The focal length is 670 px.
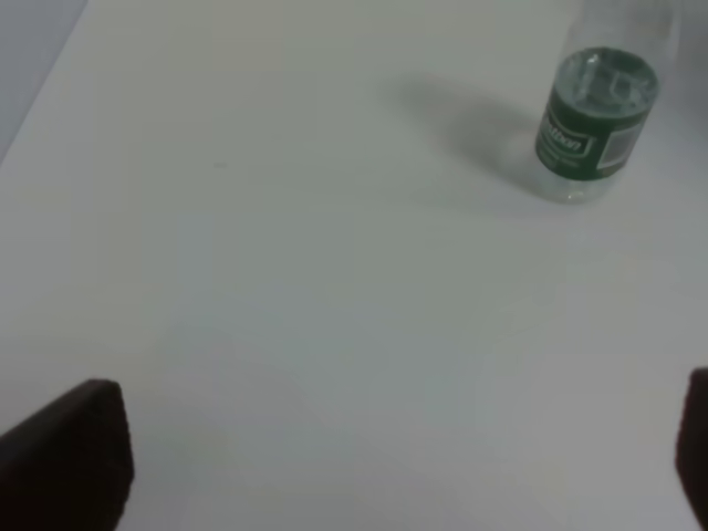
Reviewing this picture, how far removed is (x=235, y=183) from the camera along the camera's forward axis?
1.557ft

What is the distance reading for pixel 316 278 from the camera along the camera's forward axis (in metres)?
0.428

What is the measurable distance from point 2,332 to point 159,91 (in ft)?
0.737

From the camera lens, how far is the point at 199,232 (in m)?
0.449

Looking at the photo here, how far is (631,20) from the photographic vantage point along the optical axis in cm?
36.3

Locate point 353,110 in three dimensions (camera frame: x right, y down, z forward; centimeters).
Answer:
(-0.5, -12.3, 51.8)

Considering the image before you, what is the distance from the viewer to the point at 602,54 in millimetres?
372

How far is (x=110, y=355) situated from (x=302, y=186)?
0.561 ft

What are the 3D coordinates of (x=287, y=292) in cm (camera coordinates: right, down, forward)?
(-4.6, 1.5, 42.1)

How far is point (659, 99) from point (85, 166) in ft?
1.423

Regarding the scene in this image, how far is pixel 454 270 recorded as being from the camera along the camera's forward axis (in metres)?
0.432

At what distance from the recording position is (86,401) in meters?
0.111

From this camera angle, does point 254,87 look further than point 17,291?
Yes

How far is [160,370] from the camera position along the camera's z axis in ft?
1.275

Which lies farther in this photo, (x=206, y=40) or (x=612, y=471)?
(x=206, y=40)

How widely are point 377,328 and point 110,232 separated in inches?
7.54

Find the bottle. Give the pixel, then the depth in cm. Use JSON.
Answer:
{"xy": [592, 116], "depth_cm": 39.0}

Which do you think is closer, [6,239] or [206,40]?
[6,239]
